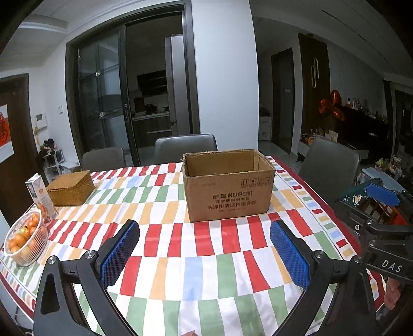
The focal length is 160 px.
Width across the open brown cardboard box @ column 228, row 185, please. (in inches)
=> 9.1 inches.
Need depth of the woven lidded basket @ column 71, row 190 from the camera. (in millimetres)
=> 488 millimetres.
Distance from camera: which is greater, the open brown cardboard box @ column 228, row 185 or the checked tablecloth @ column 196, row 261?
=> The open brown cardboard box.
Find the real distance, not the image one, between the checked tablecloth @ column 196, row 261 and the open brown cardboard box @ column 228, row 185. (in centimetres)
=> 19.8 centimetres.
